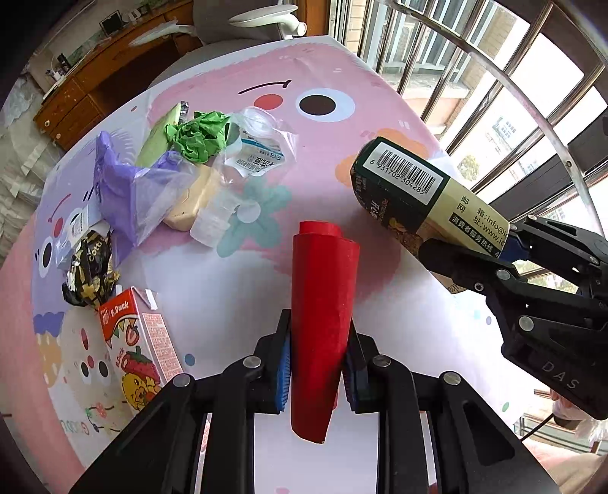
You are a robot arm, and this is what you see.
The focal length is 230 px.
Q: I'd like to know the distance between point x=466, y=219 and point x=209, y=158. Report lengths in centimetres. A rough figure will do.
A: That's roughly 18 centimetres.
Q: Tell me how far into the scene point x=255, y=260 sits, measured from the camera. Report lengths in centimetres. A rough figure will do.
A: Around 17 centimetres.
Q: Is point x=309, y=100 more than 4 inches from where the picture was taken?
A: yep
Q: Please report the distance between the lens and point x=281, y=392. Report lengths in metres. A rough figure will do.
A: Around 0.07 metres.
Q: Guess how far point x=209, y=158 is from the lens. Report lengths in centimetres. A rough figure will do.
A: 16 centimetres or so.
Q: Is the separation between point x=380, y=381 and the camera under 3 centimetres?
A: nope
